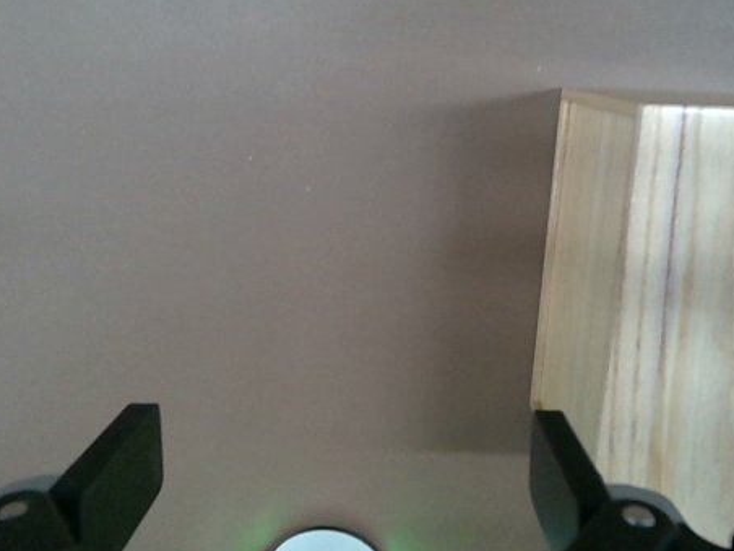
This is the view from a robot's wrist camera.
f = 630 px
Q: Distance, please: fingertips to the box at (723, 366). Answer in millimetres. Roughly is fine.
A: 394
